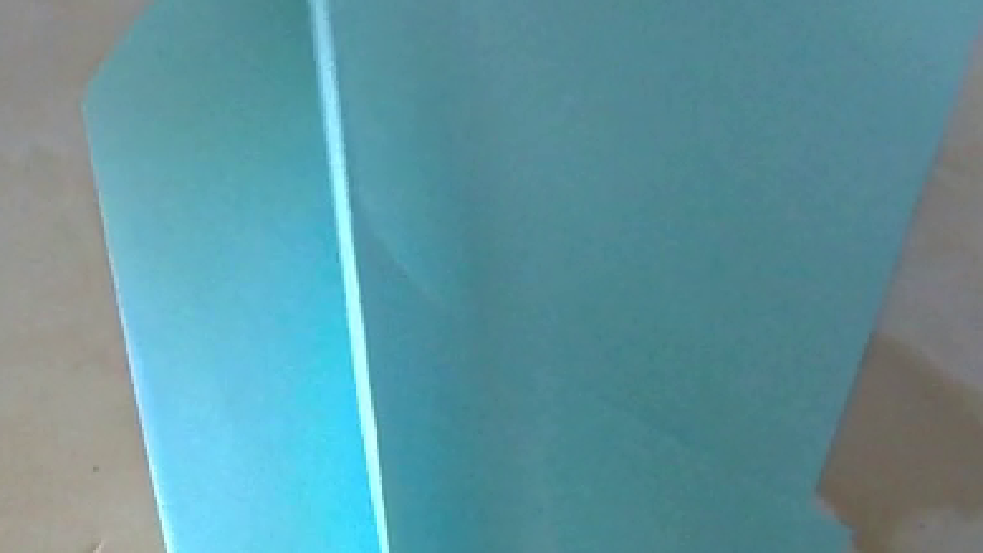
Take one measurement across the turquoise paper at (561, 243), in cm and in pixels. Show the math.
Real size ≈ 9.8 cm
Edges: (90, 114), (870, 329)
Size in the image = √((870 - 90)² + (329 - 114)²) = 809 px
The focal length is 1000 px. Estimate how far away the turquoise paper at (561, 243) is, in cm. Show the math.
Depth = focal length · real size / size in the image = 1000 · 9.8 / 809 = 12.1 cm
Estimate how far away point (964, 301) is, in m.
0.123
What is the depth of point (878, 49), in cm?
13.6
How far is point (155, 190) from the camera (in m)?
0.117
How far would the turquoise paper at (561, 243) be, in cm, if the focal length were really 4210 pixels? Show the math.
Depth = focal length · real size / size in the image = 4210 · 9.8 / 809 = 51.0 cm
